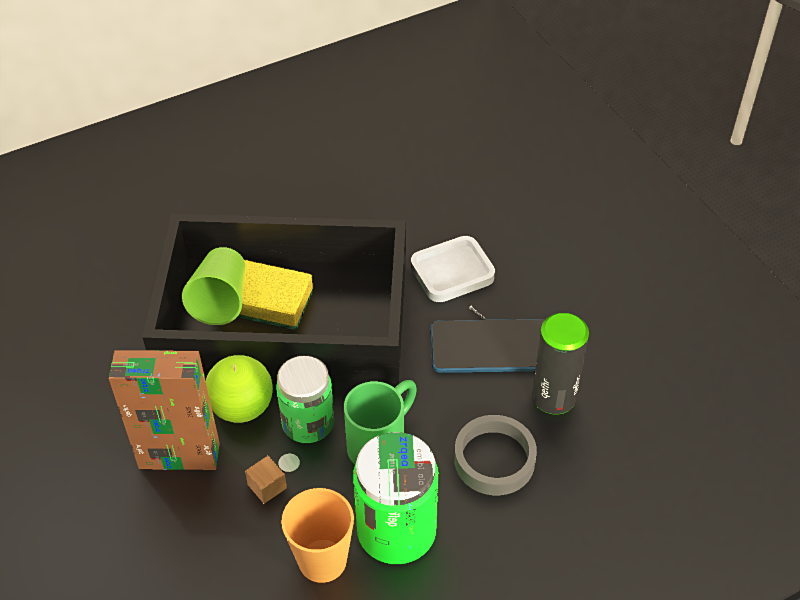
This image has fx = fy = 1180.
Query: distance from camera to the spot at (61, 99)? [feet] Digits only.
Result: 5.5
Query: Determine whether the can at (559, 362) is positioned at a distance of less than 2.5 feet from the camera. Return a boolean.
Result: False
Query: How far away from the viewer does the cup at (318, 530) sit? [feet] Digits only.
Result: 4.2
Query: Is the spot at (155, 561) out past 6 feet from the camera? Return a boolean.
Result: False
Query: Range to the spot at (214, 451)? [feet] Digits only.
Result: 4.4
